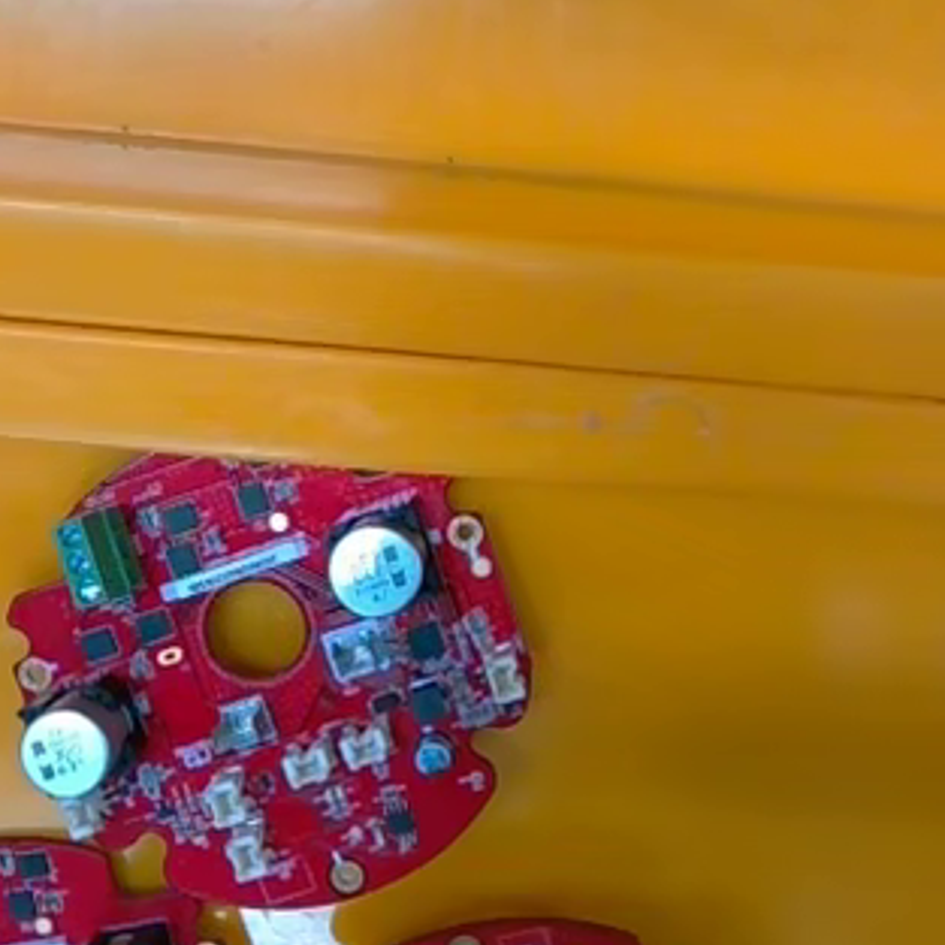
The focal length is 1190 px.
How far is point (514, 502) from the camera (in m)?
0.218
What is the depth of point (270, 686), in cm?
21.9
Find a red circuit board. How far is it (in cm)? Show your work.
Position in the image: (297, 786)
Endpoints: (18, 666), (524, 704)
Span in pixels = √((524 - 18)² + (704 - 666)²) = 507 px
Actual span ≈ 9.5 cm
Depth = focal length × actual span / span in pixels = 1190 × 9.5 / 507 = 22.3 cm
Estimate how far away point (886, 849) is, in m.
0.241
